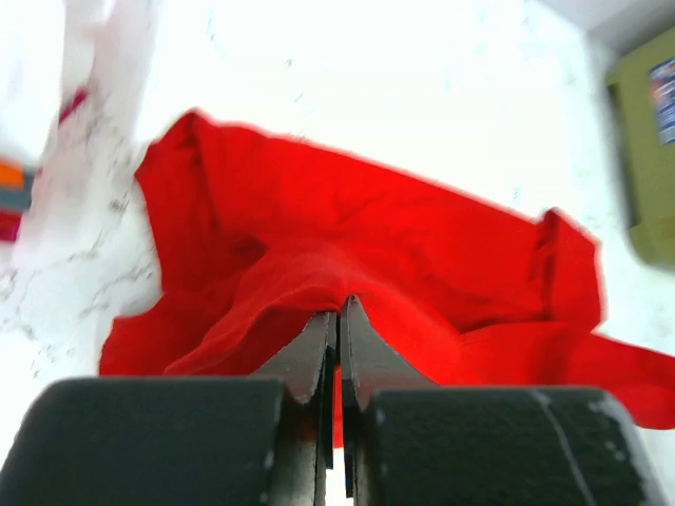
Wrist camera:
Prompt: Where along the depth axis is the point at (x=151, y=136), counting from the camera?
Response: around 28.9 cm

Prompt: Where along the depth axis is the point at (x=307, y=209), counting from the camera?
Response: around 33.0 cm

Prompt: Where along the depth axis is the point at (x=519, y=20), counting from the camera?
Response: around 56.7 cm

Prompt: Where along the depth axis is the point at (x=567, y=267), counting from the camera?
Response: around 46.8 cm

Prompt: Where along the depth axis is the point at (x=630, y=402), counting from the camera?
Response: around 37.9 cm

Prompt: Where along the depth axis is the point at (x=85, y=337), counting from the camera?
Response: around 24.6 cm

